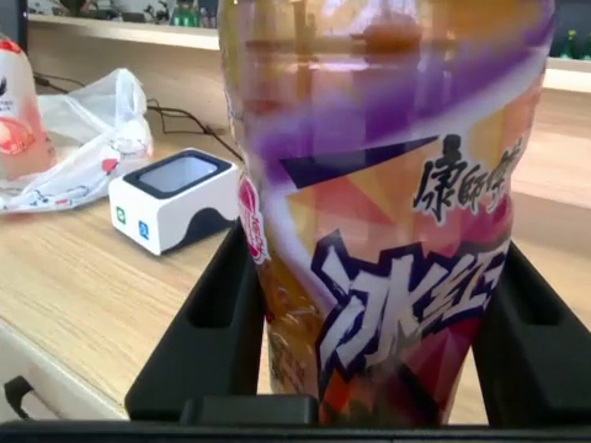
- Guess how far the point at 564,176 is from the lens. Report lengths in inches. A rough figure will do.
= 20
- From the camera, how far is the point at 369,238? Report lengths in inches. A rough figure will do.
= 3
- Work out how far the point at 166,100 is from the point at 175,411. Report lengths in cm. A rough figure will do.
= 95
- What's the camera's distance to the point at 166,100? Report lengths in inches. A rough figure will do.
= 37
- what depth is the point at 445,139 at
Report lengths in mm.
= 61
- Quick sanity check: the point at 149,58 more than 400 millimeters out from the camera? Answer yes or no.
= yes
